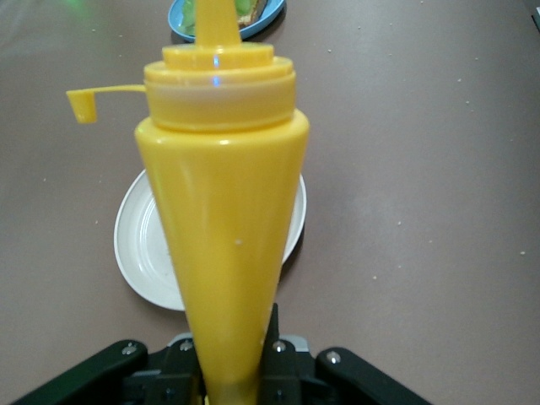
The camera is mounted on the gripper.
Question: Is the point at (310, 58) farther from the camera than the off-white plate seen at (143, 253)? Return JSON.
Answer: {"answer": true}

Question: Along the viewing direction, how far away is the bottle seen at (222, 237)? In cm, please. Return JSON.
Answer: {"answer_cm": 7.7}

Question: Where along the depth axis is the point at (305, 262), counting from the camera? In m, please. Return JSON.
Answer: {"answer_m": 0.303}

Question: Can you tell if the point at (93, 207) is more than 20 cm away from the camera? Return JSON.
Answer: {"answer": true}

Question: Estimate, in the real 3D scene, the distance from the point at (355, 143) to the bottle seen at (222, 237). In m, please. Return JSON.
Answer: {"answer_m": 0.309}

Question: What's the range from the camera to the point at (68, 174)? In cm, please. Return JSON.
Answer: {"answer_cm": 42.7}

